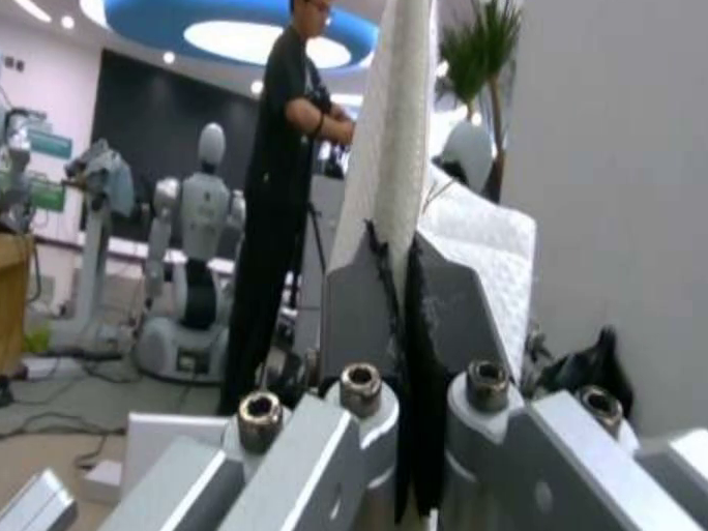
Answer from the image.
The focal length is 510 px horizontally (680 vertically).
What depth does the camera see the point at [611, 127] at? Tell me briefly.
Answer:
Its depth is about 1.98 meters.
Need depth of the point at [562, 29] from the camera. Tell me briefly.
Answer:
Depth: 2.24 meters.
The point at [529, 196] and the point at [160, 95]: which is further from the camera? Tell me briefly.
Answer:
The point at [160, 95] is farther.
how far away is the point at [562, 29] from the point at [101, 77]
Tell me briefly.
Answer:
Roughly 5.31 meters in a straight line.
From where this photo was taken, how far away is the point at [101, 77]? Tell me briefly.
Answer:
I'd estimate 5.79 meters.
Tell me how far into the scene the point at [675, 328] sits, measured from the camera. Tell me briefly.
Answer:
Around 1.70 meters.
